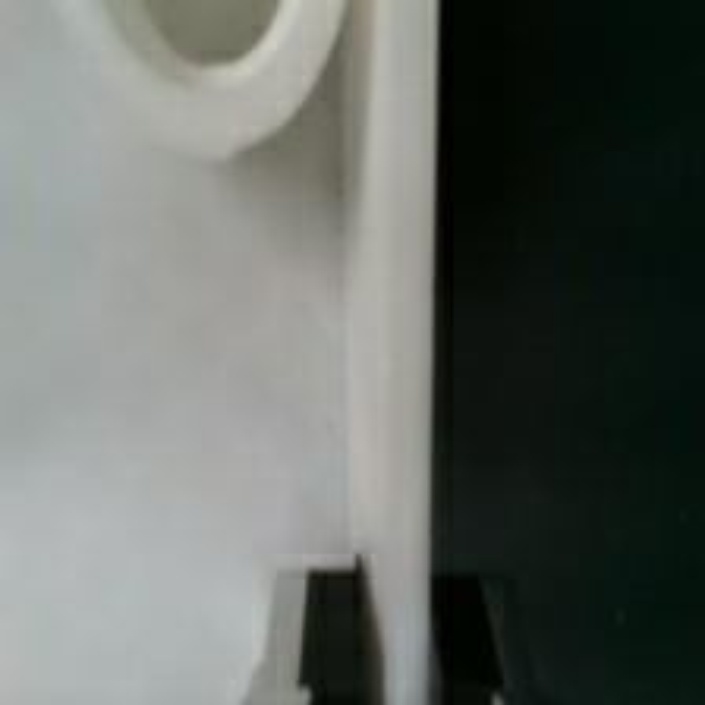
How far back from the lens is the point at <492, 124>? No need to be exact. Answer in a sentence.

The camera sees the point at <492, 124> at a depth of 9 cm.

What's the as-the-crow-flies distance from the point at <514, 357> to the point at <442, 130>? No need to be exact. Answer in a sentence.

As the crow flies, the point at <514, 357> to the point at <442, 130> is 3 cm.

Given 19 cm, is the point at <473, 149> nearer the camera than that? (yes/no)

Yes.

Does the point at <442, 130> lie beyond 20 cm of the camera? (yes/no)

No.

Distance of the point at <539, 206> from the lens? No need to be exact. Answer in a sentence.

From the viewpoint of this photo, the point at <539, 206> is 10 cm away.

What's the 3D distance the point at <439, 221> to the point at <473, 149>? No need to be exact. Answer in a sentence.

The point at <473, 149> lies at a distance from the point at <439, 221> of about 1 cm.

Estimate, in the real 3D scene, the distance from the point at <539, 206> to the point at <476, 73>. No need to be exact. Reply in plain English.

Straight-line distance, the point at <539, 206> to the point at <476, 73>: 2 cm.

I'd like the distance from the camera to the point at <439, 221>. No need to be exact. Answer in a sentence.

Along the camera's viewing axis, the point at <439, 221> is 10 cm out.

